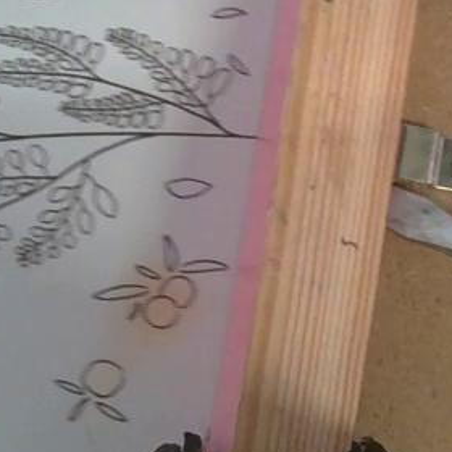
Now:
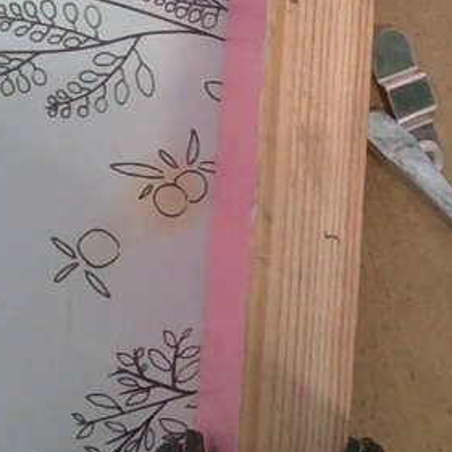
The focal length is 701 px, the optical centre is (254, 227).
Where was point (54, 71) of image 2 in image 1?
[15, 222]
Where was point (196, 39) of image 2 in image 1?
[146, 143]
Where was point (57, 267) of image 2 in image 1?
[69, 407]
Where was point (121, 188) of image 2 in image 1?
[109, 314]
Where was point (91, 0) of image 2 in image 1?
[31, 140]
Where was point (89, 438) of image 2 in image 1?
out of view
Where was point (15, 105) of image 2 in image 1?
out of view
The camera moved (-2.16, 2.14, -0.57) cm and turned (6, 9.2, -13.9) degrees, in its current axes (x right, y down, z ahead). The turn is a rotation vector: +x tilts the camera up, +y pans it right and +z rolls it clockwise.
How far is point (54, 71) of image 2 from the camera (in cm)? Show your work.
Match in image 1: (15, 222)
Lens distortion: small
Without the rotation = (15, 222) rotated by (-6, -9.2, 13.9) degrees = (-118, 221)
Parallax in x = -118 - 54 = -172 px
Pixels from centre = -118 - 254 = -372 px
Depth = (focal length * move right - pixels from centre * move ahead) / parallax = (701 * (-2.16) - (-372) * (-0.57)) / (-172) = (-1514.16 - 212.04) / (-172) = -1726.2 / (-172) = 10.0 cm
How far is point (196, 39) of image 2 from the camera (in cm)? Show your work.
Match in image 1: (146, 143)
Lens distortion: small
Without the rotation = (146, 143) rotated by (-6, -9.2, 13.9) degrees = (45, 177)
Parallax in x = 45 - 196 = -151 px
Pixels from centre = 45 - 254 = -209 px
Depth = (focal length * move right - pixels from centre * move ahead) / parallax = (701 * (-2.16) - (-209) * (-0.57)) / (-151) = (-1514.16 - 119.13) / (-151) = -1633.29 / (-151) = 10.8 cm
